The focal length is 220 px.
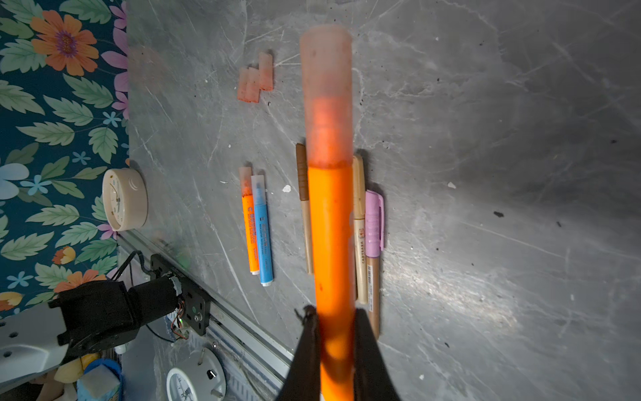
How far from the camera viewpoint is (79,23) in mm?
452

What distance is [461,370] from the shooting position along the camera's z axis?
0.19 metres

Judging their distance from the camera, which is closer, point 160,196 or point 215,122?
point 215,122

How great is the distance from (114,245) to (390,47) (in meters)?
0.77

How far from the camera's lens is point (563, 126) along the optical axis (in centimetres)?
14.5

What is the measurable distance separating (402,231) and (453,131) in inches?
3.46

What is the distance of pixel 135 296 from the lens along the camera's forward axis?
359mm

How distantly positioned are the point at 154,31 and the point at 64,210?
418 mm

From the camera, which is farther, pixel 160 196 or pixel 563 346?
pixel 160 196

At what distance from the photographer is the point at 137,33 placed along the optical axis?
43.8 cm

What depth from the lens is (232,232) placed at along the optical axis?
331 mm

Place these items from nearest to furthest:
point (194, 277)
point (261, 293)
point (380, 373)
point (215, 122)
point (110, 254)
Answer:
point (380, 373) → point (261, 293) → point (215, 122) → point (194, 277) → point (110, 254)

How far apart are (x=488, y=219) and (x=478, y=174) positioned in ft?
0.10

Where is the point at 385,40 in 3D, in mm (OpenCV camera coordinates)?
(48, -126, 198)

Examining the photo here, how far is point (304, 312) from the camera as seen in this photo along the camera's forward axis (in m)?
0.27

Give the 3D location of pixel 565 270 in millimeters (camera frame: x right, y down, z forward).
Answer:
(156, 47, 150)

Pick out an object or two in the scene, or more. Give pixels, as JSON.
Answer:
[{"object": "translucent cap", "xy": [326, 96]}, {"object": "orange pen", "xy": [332, 225]}]

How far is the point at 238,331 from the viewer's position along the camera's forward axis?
1.113 feet
